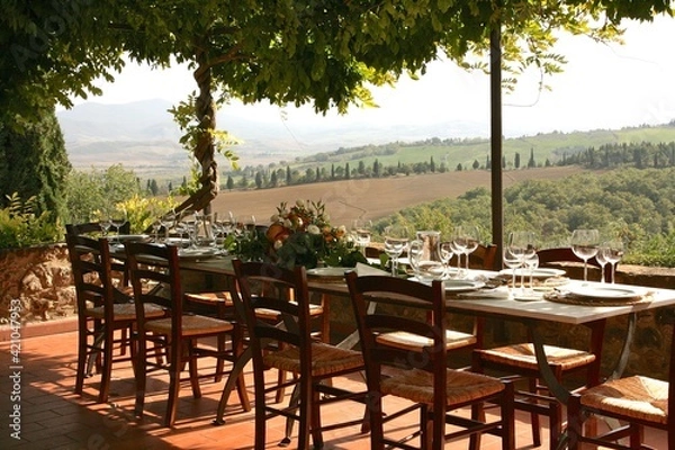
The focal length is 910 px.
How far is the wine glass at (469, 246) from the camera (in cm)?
446.1
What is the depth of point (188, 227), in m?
6.359
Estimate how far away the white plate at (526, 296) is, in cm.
391.4
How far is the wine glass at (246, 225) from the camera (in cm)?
588.3
